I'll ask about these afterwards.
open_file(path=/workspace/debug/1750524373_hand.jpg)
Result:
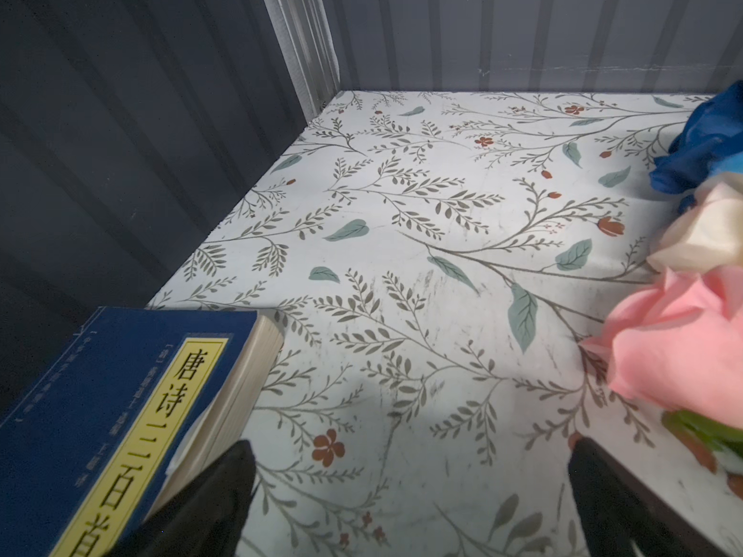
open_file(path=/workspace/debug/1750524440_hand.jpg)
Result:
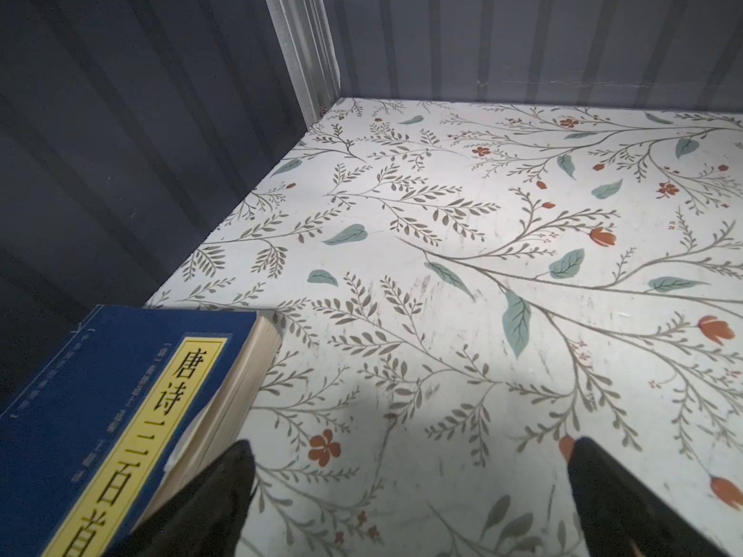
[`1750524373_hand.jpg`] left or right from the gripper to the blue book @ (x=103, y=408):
left
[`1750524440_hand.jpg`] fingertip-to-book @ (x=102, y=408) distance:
16 cm
